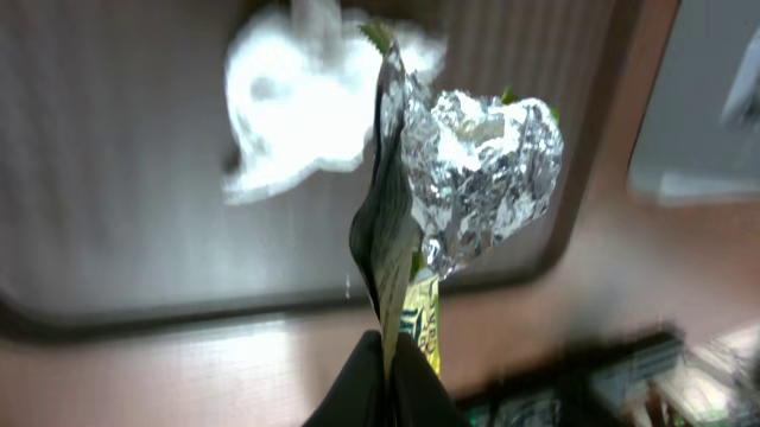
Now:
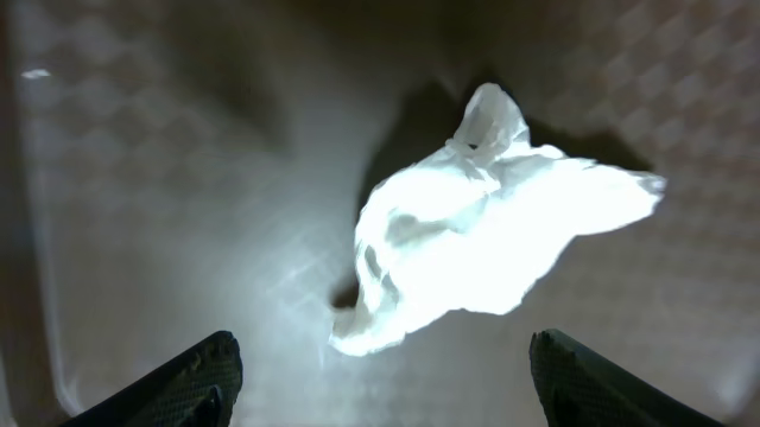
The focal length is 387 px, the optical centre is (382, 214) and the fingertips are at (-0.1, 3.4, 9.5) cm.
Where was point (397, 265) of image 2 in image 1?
[259, 118]
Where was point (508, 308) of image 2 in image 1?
[355, 163]
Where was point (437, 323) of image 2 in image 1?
[306, 182]
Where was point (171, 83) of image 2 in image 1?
out of view
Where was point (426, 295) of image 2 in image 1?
[290, 146]
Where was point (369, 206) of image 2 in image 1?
[231, 74]
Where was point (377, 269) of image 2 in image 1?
[247, 126]
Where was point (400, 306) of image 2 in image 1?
[271, 155]
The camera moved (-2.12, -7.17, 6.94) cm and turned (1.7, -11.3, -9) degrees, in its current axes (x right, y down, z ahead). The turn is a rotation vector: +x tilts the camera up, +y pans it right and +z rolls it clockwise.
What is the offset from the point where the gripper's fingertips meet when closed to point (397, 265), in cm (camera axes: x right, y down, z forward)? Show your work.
Match in image 1: (259, 118)
Lens distortion: small
Corrected for the turn = (259, 118) rotated by (-1.7, 11.3, 9) degrees = (354, 122)
Shift in y = 122 - 265 = -143 px
Pixels from centre = 122 - 214 = -92 px
Depth = (focal length * move down - pixels from centre * move ahead) / shift = (387 * (-7.17) - (-92) * 6.94) / (-143) = (-2774.79 - (-638.48)) / (-143) = -2136.31 / (-143) = 14.9 cm
Right of the camera = (x - centre x) * depth / focal length = (397 - 382) * 14.9 / 387 = 0.6 cm
Down from the camera = (y - centre y) * depth / focal length = (265 - 214) * 14.9 / 387 = 2.0 cm
From the fingertips = (right, down, depth) - fingertips = (0.6, 2.0, 14.9) - (-0.1, 3.4, 9.5) = (0.7, -1.4, 5.4) cm
Would closing now pinch that exact spot? no
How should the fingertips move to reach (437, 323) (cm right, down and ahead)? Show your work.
Match in image 1: (306, 182)
Lens distortion: small
Corrected for the turn = (306, 182) rotated by (-1.7, 11.3, 9) degrees = (388, 189)
Shift in y = 189 - 323 = -134 px
Pixels from centre = 189 - 214 = -25 px
Depth = (focal length * move down - pixels from centre * move ahead) / shift = (387 * (-7.17) - (-25) * 6.94) / (-134) = (-2774.79 - (-173.5)) / (-134) = -2601.29 / (-134) = 19.4 cm
Right of the camera = (x - centre x) * depth / focal length = (437 - 382) * 19.4 / 387 = 2.8 cm
Down from the camera = (y - centre y) * depth / focal length = (323 - 214) * 19.4 / 387 = 5.5 cm
From the fingertips = (right, down, depth) - fingertips = (2.8, 5.5, 19.4) - (-0.1, 3.4, 9.5) = (2.9, 2.1, 9.9) cm
Would closing now pinch that exact spot? no
